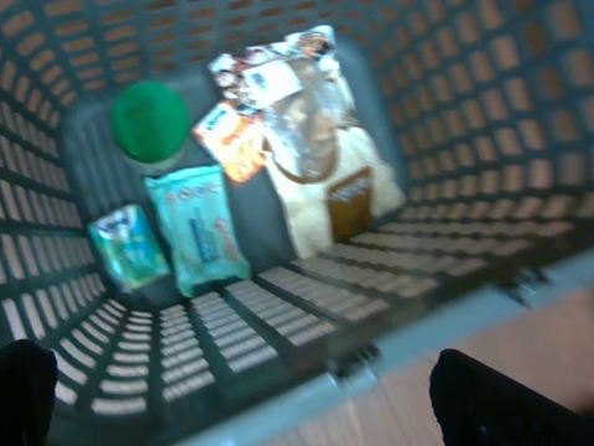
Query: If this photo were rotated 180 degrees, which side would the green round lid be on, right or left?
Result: right
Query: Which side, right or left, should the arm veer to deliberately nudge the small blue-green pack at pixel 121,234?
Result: left
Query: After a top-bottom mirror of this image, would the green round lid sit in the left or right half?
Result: left
